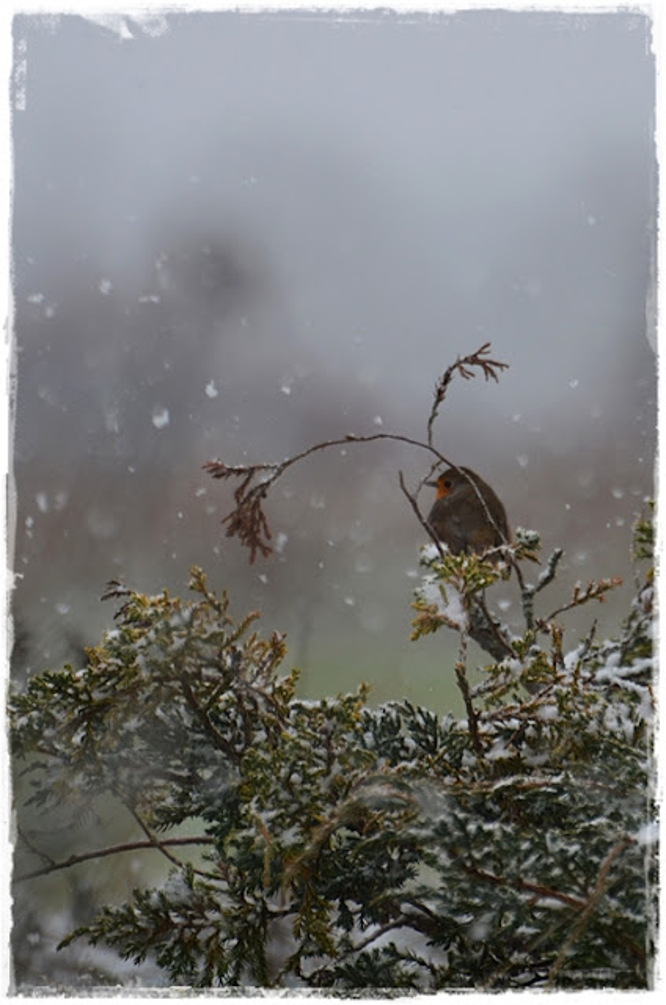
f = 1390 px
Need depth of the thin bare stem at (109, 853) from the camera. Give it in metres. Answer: 1.4
